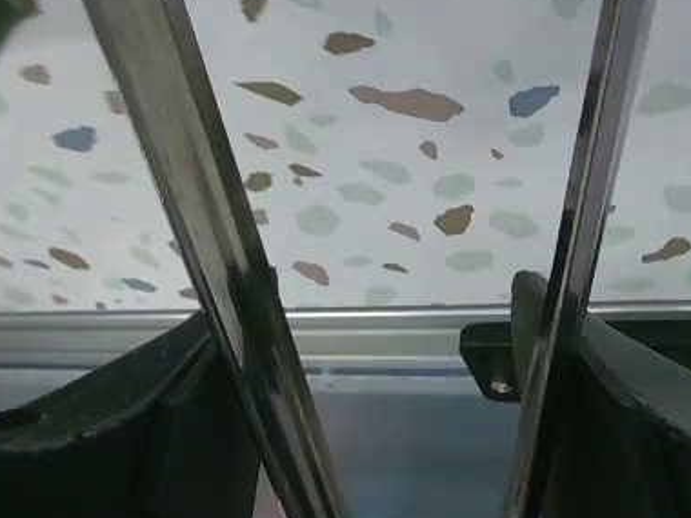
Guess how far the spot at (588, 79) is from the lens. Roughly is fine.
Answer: Roughly 7 in
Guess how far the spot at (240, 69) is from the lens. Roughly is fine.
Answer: Roughly 8 in
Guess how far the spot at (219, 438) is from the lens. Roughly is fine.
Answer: Roughly 4 in
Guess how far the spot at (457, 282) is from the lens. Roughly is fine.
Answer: Roughly 11 in
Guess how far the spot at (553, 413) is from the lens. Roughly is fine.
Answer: Roughly 4 in
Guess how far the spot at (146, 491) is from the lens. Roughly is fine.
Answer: Roughly 3 in
